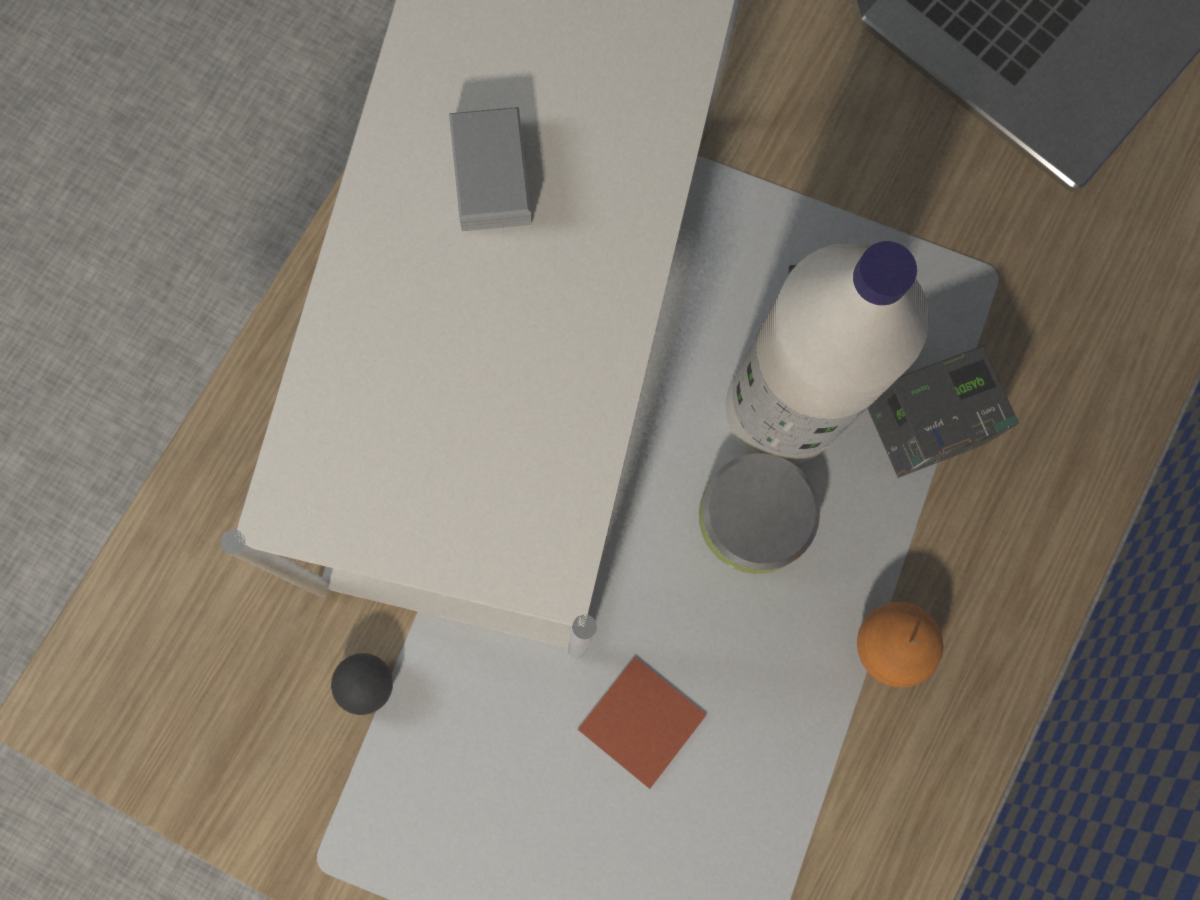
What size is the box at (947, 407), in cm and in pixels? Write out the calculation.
Real size ≈ 9.5 cm
Edge pixels: (879, 434), (1002, 387)
Size in the image = √((1002 − 879)² + (434 − 387)²) = 132 px
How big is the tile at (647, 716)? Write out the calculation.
Real size ≈ 6.5 cm
Edge pixels: (614, 758), (671, 686)
Size in the image = √((671 − 614)² + (758 − 686)²) = 92 px
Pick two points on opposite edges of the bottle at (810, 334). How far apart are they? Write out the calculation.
Real size ≈ 8.4 cm
Edge pixels: (775, 299), (875, 398)
Size in the image = √((875 − 775)² + (398 − 299)²) = 141 px
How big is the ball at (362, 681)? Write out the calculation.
Real size ≈ 4.1 cm
Edge pixels: (362, 653), (362, 714)
Size in the image = 714 − 653 = 61 px
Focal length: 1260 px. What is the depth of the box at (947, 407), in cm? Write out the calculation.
Depth = focal length × real size / size in the image = 1260 × 9.5 / 132 = 90.7 cm
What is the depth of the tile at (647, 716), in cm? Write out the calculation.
Depth = focal length × real size / size in the image = 1260 × 6.5 / 92 = 89.0 cm
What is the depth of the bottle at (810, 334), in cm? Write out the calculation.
Depth = focal length × real size / size in the image = 1260 × 8.4 / 141 = 75.1 cm
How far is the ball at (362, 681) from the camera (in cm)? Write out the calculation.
Depth = focal length × real size / size in the image = 1260 × 4.1 / 61 = 84.7 cm
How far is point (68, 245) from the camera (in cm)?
167.4
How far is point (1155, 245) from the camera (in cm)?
99.5
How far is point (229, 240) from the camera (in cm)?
168.2
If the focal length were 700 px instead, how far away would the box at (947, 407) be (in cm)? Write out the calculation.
Depth = focal length × real size / size in the image = 700 × 9.5 / 132 = 50.4 cm
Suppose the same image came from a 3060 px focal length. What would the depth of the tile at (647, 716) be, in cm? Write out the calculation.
Depth = focal length × real size / size in the image = 3060 × 6.5 / 92 = 216.2 cm
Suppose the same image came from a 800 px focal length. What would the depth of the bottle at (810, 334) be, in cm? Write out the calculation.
Depth = focal length × real size / size in the image = 800 × 8.4 / 141 = 47.7 cm
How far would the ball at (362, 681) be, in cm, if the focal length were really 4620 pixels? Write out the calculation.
Depth = focal length × real size / size in the image = 4620 × 4.1 / 61 = 310.5 cm
